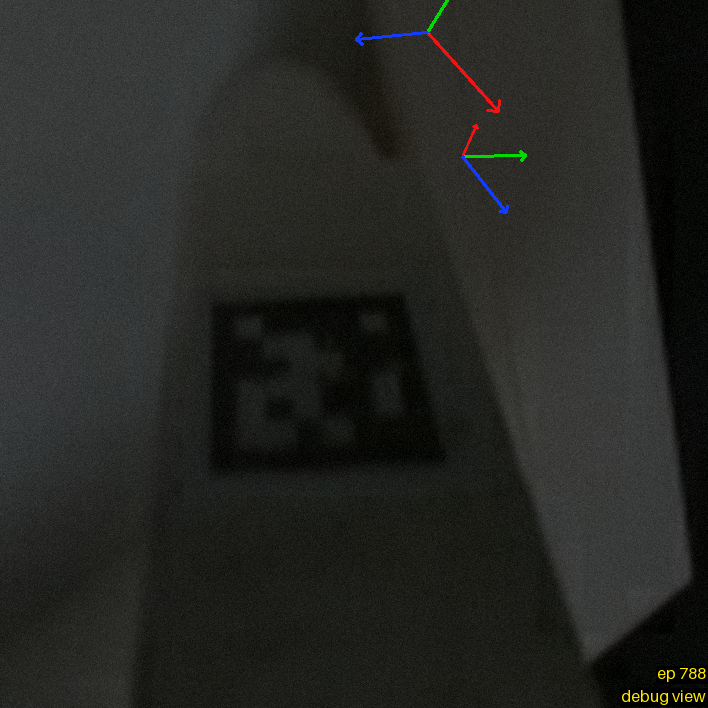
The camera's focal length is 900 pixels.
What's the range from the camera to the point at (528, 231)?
About 12.3 cm
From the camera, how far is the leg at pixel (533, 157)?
About 12.1 cm
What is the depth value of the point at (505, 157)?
About 12.0 cm
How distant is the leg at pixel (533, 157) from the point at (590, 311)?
About 1.6 cm
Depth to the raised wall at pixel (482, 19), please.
About 11.6 cm
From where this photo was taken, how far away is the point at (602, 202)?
About 12.4 cm
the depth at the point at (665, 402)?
About 13.3 cm
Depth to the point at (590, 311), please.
About 12.8 cm
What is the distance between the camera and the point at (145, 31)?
About 13.4 cm
